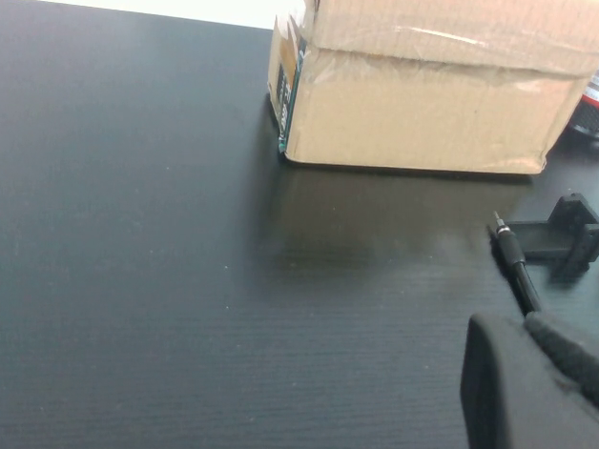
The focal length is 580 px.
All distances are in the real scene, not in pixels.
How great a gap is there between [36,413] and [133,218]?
129 mm

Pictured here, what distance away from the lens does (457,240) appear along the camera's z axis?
374 millimetres

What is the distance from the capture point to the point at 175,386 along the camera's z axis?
254 millimetres

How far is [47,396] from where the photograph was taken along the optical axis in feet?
0.787

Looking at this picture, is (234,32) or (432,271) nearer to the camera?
(432,271)

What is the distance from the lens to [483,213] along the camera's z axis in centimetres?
40.3

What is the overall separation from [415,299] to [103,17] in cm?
40.3

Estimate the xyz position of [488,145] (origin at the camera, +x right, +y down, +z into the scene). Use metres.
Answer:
(0.136, -0.057, 0.420)

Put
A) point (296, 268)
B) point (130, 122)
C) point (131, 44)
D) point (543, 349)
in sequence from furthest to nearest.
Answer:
point (131, 44)
point (130, 122)
point (296, 268)
point (543, 349)

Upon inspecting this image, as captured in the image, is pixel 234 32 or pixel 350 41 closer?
pixel 350 41

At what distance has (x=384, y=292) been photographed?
1.063 feet

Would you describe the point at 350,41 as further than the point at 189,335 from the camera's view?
Yes

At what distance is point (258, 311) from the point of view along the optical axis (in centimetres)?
29.6

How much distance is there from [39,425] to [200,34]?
0.413 meters

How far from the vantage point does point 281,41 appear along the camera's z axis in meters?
0.417

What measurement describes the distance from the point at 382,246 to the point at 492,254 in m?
0.072

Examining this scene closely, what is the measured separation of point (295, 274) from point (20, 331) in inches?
5.48

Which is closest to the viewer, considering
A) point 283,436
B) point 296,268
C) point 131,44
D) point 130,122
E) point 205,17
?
point 283,436

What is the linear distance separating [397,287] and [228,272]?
9.6 cm

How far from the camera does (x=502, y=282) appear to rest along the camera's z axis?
1.140 feet

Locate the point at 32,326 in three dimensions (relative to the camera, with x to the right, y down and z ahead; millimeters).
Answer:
(-122, 47, 265)

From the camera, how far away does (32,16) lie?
0.519 m

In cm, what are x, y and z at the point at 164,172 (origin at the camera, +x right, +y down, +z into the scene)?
(-8.7, -3.4, 37.5)
